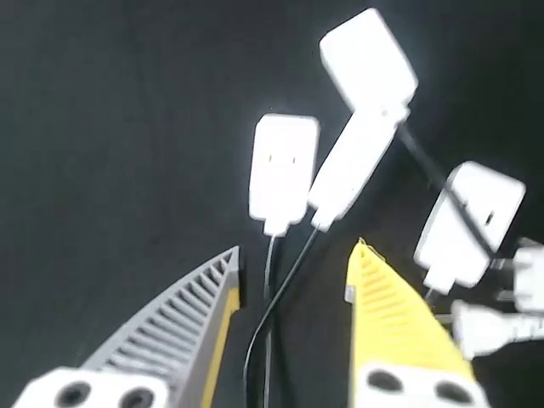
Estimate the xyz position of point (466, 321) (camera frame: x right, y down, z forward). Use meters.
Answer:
(0.094, 0.056, 0.179)

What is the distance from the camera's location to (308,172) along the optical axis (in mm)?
189

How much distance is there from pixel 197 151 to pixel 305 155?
0.068 meters

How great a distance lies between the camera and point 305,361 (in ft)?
0.660

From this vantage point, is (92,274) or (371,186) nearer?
(371,186)

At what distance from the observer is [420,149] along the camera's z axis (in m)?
0.187

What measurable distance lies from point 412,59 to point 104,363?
0.199 meters

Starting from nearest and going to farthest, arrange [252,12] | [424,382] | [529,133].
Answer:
[424,382] < [529,133] < [252,12]

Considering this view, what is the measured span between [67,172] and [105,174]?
1.01 inches

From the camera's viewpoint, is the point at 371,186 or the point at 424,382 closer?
the point at 424,382

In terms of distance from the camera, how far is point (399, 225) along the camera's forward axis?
0.652 ft

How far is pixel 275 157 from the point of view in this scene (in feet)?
0.633

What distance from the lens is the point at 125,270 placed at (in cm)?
22.5

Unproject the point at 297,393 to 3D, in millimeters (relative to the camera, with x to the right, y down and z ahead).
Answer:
(18, 100, 200)

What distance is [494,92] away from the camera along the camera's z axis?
0.196m

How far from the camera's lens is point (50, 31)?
248 millimetres

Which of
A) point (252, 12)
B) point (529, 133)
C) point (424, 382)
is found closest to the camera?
point (424, 382)

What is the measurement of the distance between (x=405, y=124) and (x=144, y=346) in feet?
0.516

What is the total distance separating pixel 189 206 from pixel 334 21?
0.131 metres

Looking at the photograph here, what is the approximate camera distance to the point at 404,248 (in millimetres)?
197

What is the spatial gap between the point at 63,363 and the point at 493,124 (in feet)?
0.887

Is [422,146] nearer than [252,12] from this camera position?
Yes

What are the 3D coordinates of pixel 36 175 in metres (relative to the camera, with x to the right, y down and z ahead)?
(-0.141, -0.015, 0.241)
